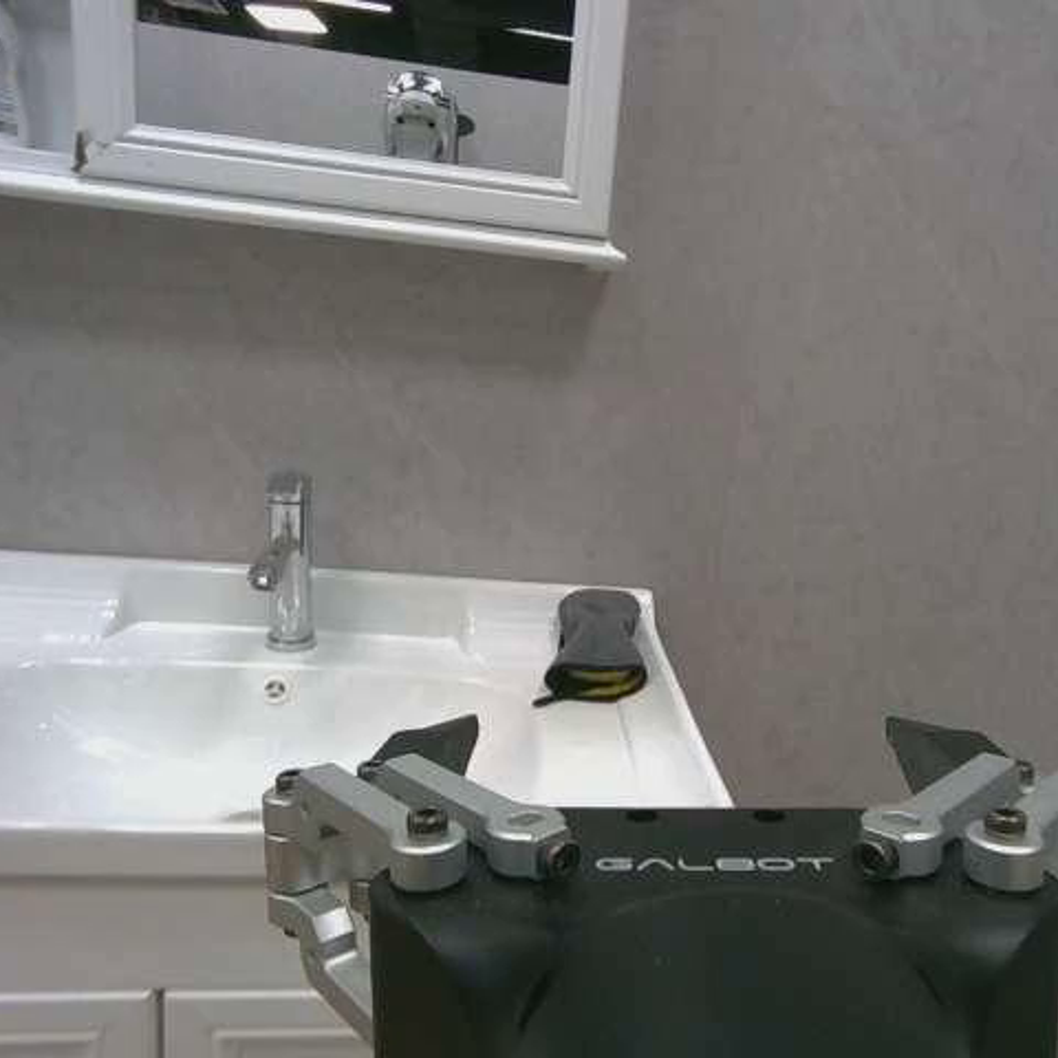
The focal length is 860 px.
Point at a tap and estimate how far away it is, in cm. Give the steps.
Pixel: (278, 574)
Edge pixels: (279, 472), (281, 649)
Span in the image = √((281 − 279)² + (649 − 472)²) = 177 px
Physical span ≈ 16.8 cm
Distance from the camera = focal length × physical span ÷ span in the image = 860 × 16.8 ÷ 177 = 81.6 cm
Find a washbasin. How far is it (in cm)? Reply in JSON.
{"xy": [126, 715], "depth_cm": 74.3}
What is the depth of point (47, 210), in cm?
72.5
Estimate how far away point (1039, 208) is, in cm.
83.7
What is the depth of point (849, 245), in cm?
82.0
